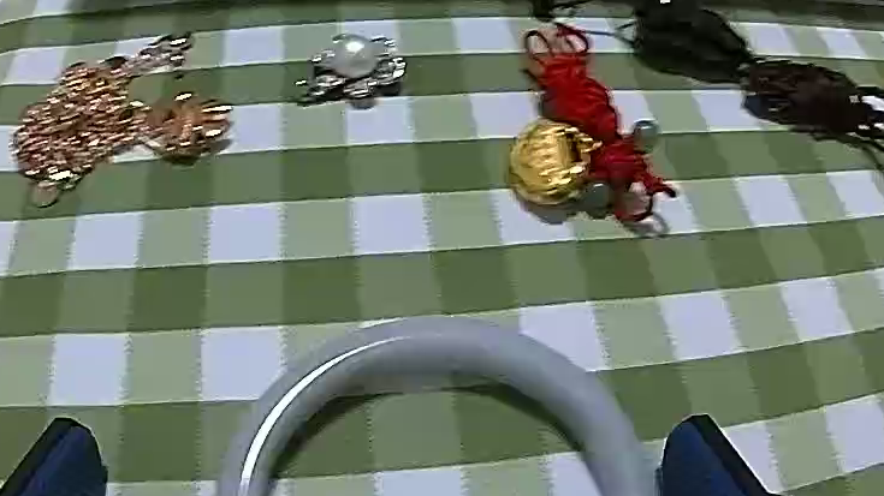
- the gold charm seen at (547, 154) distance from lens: 15.0 centimeters
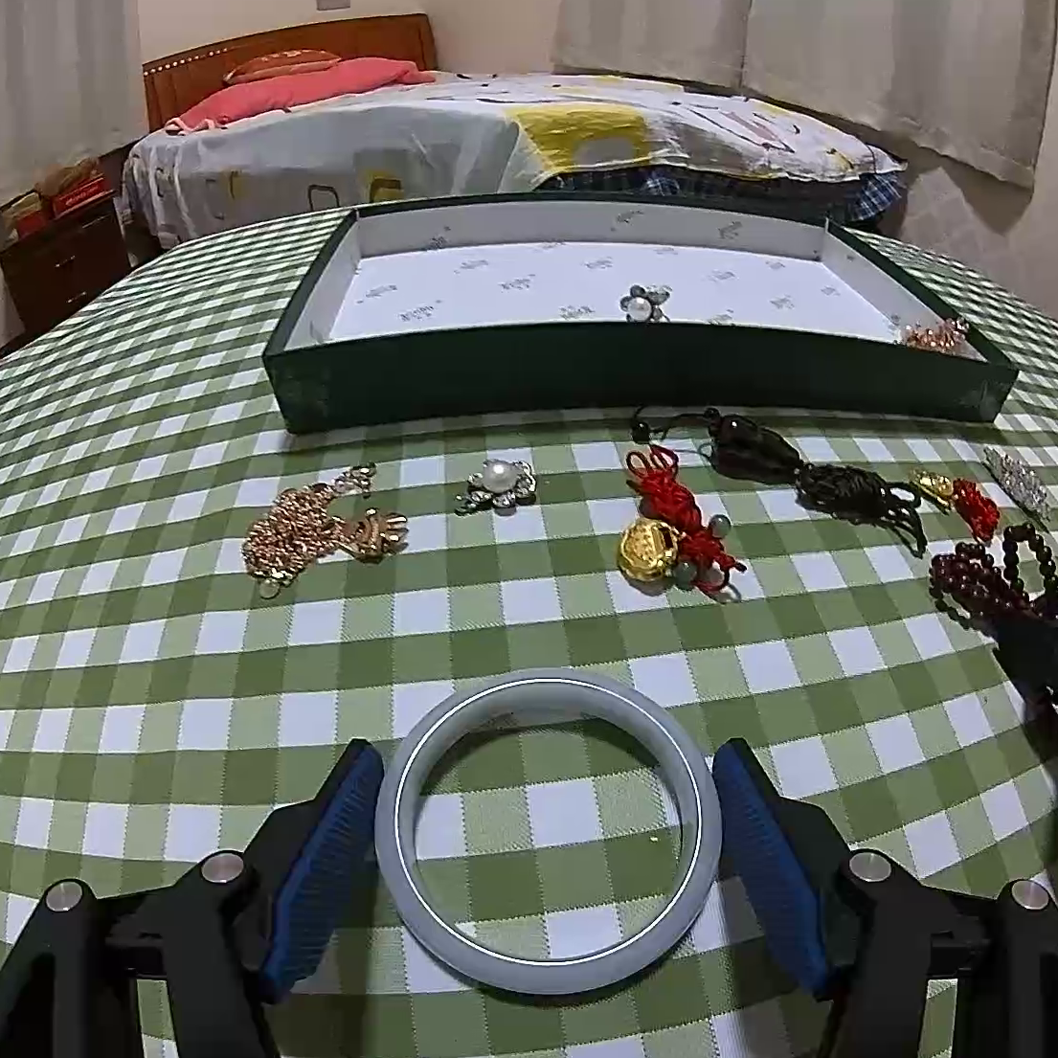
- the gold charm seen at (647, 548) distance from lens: 15.9 centimeters
